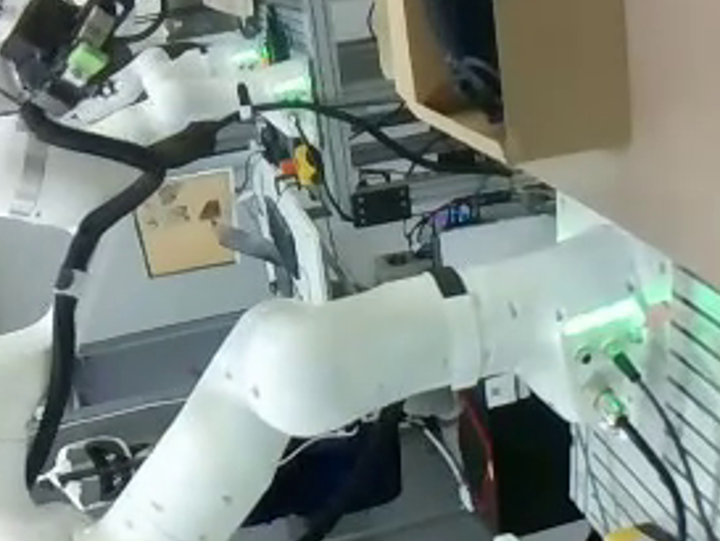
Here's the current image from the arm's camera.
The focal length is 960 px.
Estimate depth: the surface at column 156, row 492. In inches, please. 32.5 in
Work out how far the surface at column 360, row 370 is from the camera's viewpoint. In inches, please. 32.2 in
I'd like the distance from the camera to the surface at column 673, row 328. In inches, please. 33.1 in
What's the camera's distance to the surface at column 594, row 120? In inches, please. 22.6 in
How far off is the surface at column 360, row 370 from the surface at column 673, row 328? In inches, please. 11.5 in
What's the depth to the surface at column 214, row 209? In inches, please. 140.7 in
Report the depth value at the surface at column 499, row 80. In inches, please. 21.7 in
Depth to the surface at column 684, row 254, please. In inches, please. 21.6 in
